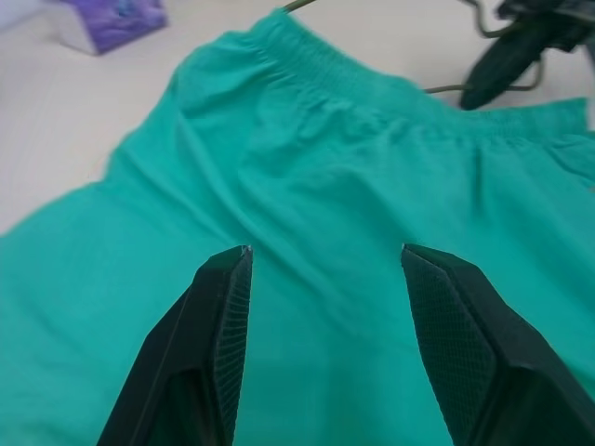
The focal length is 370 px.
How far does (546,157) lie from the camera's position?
246 millimetres

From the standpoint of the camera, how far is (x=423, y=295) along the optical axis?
0.290 feet

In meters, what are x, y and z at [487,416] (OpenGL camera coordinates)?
(0.033, -0.033, -0.063)

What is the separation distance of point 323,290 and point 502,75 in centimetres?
21.5

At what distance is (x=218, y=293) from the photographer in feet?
0.241

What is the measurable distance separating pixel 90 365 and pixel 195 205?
10.5 centimetres

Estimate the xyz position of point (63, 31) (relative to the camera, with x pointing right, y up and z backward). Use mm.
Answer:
(-290, 241, -450)

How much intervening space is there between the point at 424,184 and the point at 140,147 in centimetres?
20.0

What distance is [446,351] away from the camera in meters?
0.075

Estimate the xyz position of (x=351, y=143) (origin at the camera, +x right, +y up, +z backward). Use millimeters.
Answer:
(38, 56, -253)

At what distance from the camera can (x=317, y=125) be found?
0.256 metres

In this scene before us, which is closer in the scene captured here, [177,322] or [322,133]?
[177,322]

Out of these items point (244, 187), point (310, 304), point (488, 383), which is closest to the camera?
point (488, 383)

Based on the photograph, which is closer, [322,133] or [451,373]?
[451,373]

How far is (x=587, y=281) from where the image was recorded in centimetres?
18.2

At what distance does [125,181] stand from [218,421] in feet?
0.727

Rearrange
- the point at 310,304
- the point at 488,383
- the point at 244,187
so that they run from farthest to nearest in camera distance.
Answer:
the point at 244,187
the point at 310,304
the point at 488,383

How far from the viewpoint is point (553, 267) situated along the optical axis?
19.2cm

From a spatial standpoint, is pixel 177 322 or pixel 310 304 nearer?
pixel 177 322

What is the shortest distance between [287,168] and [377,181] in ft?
0.207

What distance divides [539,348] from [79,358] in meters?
0.189

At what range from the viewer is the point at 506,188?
220 millimetres

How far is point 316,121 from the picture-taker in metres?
0.258
